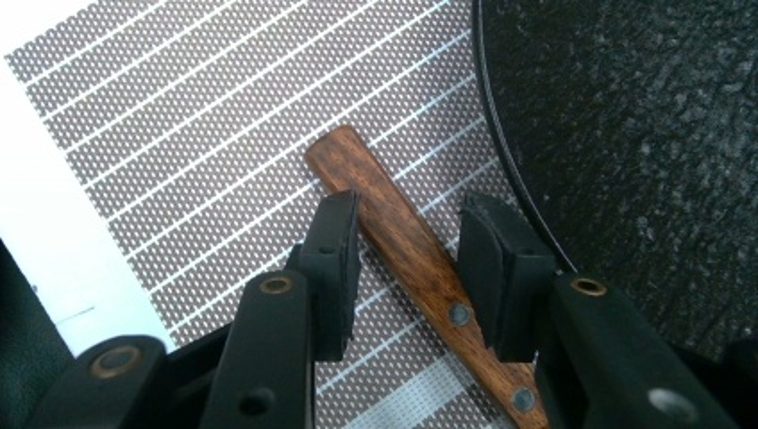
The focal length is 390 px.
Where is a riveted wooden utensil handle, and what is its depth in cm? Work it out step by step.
Position in the image: (421, 260)
Opposite edges: (411, 300), (452, 268)
Span in pixels = sqrt((452 - 411)^2 + (300 - 268)^2) = 52 px
Actual span ≈ 1.3 cm
Distance from the camera = focal length * actual span / span in pixels = 390 * 1.3 / 52 = 9.8 cm
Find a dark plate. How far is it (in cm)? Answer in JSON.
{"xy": [646, 117], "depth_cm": 10.8}
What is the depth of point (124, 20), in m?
0.122
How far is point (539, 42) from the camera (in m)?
0.103
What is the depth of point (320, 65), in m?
0.122
